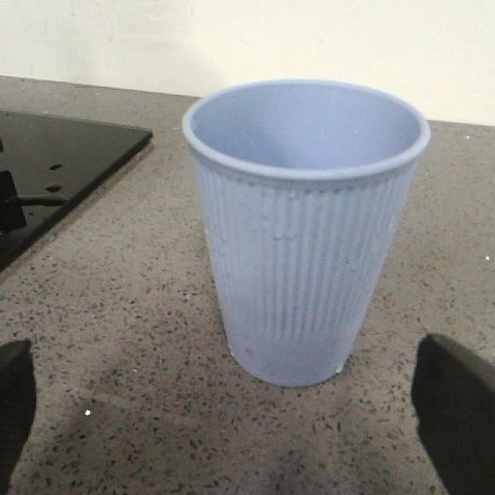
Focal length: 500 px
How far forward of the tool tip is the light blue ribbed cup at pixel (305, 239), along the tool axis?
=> 1.8 inches
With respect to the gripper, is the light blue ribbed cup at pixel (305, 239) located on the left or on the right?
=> right
